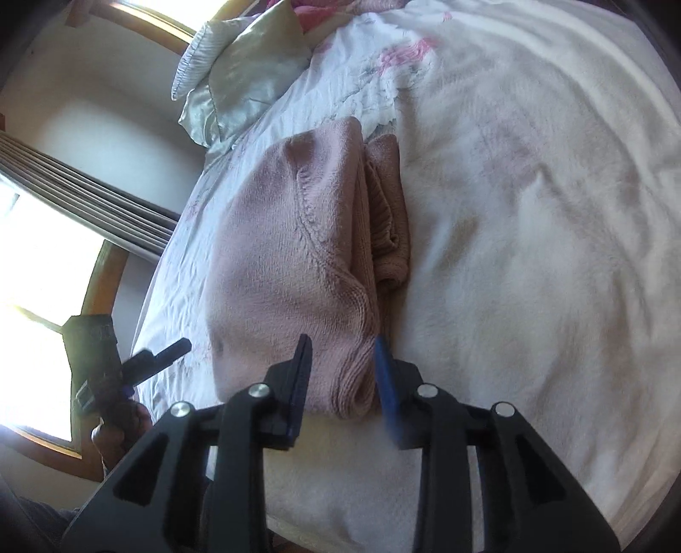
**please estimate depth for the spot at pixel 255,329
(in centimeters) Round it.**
21 cm.

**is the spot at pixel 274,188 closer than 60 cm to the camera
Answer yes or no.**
Yes.

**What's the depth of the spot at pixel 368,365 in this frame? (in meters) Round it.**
Looks like 0.15 m.

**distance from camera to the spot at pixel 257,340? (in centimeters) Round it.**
Roughly 20 cm from the viewpoint.

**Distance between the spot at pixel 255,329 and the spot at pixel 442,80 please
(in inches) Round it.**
The distance is about 12 in.

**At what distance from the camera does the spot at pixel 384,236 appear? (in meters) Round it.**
It's roughly 0.19 m from the lens.

